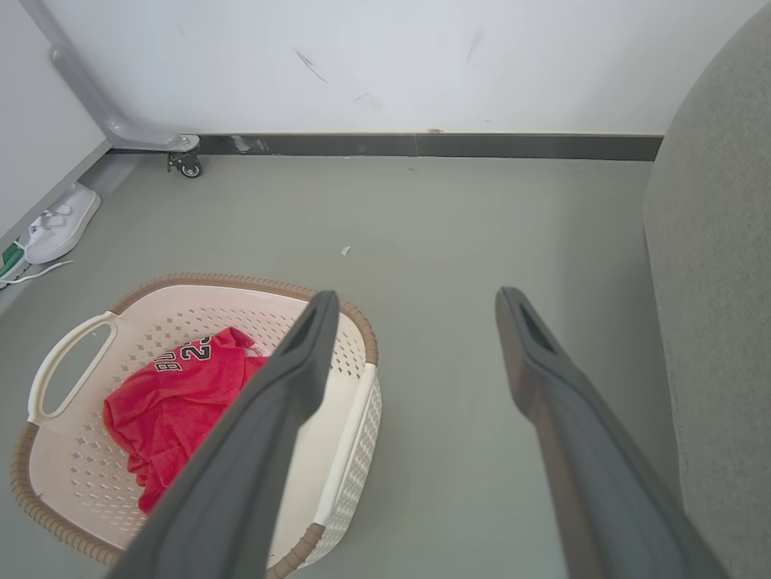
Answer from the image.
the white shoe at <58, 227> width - 7.3 cm.
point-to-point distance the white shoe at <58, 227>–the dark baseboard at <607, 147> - 92.5 cm.
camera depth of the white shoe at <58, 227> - 67.3 cm.
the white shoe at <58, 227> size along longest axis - 16.9 cm.
